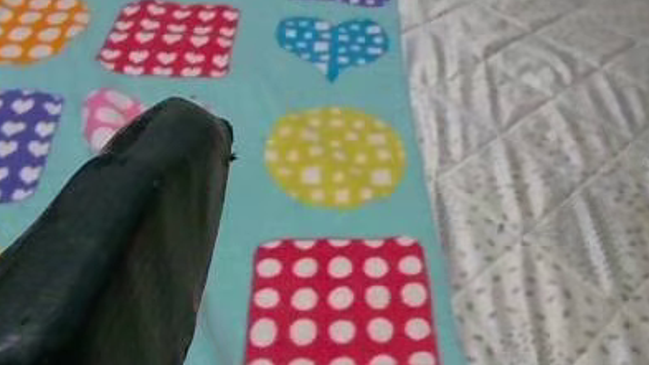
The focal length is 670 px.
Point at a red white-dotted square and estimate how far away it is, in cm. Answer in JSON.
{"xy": [342, 329], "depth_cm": 47.7}
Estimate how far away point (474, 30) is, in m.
0.804
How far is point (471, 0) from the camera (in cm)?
85.9
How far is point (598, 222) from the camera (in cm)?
58.6
